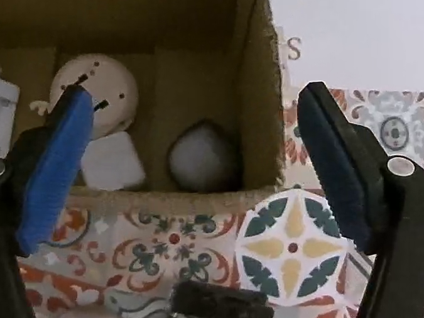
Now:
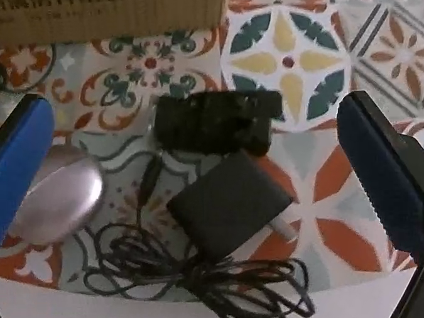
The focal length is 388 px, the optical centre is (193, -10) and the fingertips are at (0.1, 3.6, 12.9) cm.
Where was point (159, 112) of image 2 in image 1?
[177, 287]
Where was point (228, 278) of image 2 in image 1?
out of view
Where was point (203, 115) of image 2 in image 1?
[212, 296]
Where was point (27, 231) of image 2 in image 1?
out of view
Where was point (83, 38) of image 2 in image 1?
[116, 207]
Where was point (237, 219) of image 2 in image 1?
out of view
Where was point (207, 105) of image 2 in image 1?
[215, 292]
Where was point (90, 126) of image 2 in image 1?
[120, 286]
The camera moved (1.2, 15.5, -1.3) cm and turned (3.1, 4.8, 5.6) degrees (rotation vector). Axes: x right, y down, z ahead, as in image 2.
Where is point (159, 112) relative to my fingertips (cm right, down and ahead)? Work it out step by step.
Match in image 1: (177, 287)
Lens distortion: too large to triangulate
Depth ≈ 20.8 cm
Right of the camera ≈ -1.9 cm
Down from the camera ≈ 6.8 cm
Offset = (right, down, depth) - fingertips = (-1.9, 6.8, 20.8) - (0.1, 3.6, 12.9) = (-2.0, 3.2, 7.9) cm
Would closing now pinch that exact spot? no
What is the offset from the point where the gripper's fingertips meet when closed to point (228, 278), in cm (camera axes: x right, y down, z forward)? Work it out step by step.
Match in image 1: out of view, so can't triangulate
Depth ≈ 14.9 cm
Right of the camera ≈ 1.7 cm
Down from the camera ≈ 13.9 cm
Offset = (right, down, depth) - fingertips = (1.7, 13.9, 14.9) - (0.1, 3.6, 12.9) = (1.6, 10.3, 2.0) cm
Would closing now pinch that exact spot? no
